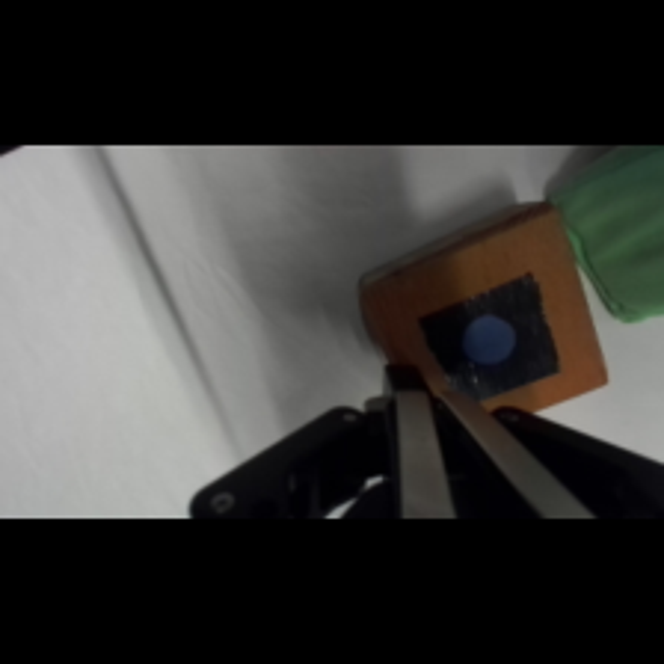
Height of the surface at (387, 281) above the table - 3.6 centimetres
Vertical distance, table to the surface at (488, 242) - 3.7 centimetres
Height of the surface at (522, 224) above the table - 3.6 centimetres
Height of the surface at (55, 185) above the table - 0.0 centimetres
